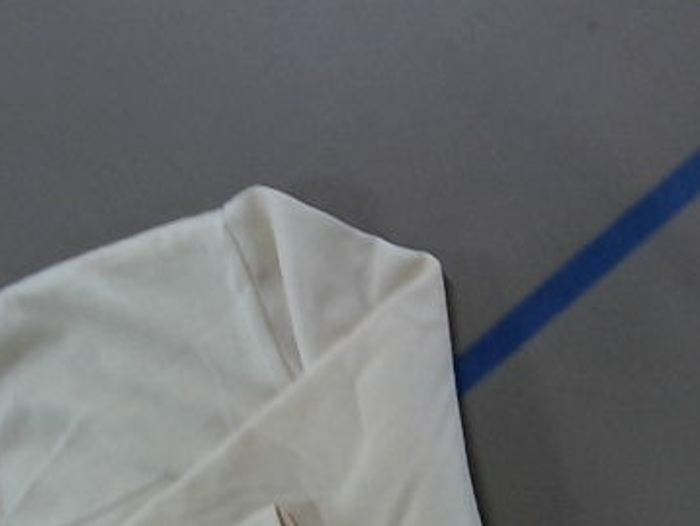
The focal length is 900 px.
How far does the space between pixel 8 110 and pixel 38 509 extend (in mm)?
137

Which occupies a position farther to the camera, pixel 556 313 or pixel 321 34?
pixel 321 34

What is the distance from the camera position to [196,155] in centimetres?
29.9

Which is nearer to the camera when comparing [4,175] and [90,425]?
[90,425]

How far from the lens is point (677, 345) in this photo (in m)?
0.261

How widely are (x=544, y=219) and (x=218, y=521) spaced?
5.34 inches

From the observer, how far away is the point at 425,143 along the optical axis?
28.2 cm

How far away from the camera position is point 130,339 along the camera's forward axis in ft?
0.946

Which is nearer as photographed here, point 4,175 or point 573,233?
point 573,233

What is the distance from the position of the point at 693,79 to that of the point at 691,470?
0.112 metres

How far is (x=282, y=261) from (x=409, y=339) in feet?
0.152

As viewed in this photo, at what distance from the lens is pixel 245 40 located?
0.977 ft

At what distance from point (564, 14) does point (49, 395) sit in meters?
0.201

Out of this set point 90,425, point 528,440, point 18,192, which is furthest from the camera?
point 18,192

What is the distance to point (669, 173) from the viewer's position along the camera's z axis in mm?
264

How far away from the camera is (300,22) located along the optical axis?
294mm

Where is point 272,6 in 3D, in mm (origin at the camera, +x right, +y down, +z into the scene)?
(-25, -82, 297)

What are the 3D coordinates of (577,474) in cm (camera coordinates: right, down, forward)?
(6.7, 6.2, 26.4)

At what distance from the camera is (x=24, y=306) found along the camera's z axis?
0.300m

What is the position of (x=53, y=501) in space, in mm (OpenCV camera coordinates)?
(-98, 79, 292)

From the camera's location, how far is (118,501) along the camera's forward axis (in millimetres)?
285

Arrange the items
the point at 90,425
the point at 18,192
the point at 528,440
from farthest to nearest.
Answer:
the point at 18,192
the point at 90,425
the point at 528,440

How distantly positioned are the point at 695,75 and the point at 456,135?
2.75 inches
